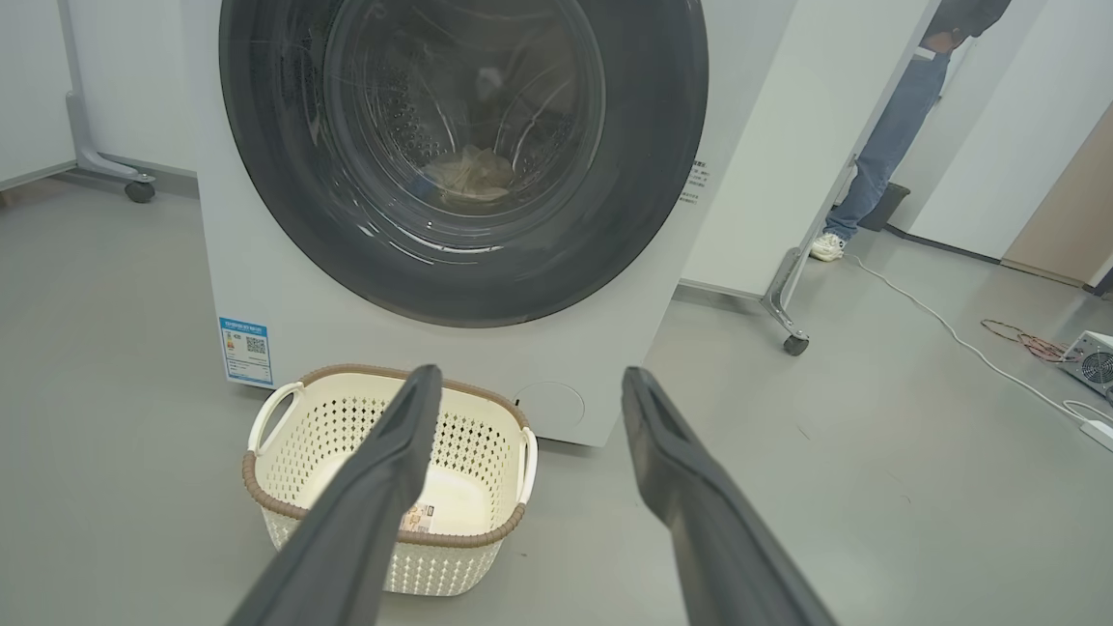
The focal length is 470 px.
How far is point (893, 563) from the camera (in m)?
0.716
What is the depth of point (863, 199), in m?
2.241
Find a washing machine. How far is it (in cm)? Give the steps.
Location: (462, 212)
Opposite edges: (203, 209), (706, 209)
Size in the image = 706 - 203 = 503 px
True size ≈ 59.8 cm
Distance from the camera = focal length × true size / size in the image = 470 × 59.8 / 503 = 55.9 cm
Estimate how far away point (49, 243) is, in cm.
95.5
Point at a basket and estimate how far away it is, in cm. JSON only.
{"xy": [466, 513], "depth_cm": 62.6}
